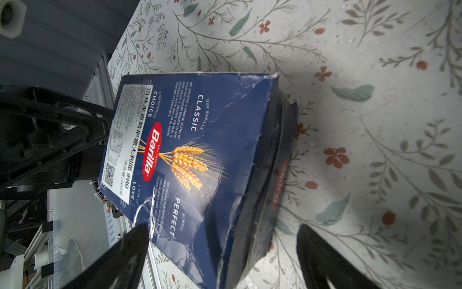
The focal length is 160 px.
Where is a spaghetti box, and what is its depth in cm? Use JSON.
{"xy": [196, 159], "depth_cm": 12.2}
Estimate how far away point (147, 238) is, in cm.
9.4
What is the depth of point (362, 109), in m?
0.125
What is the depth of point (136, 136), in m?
0.163
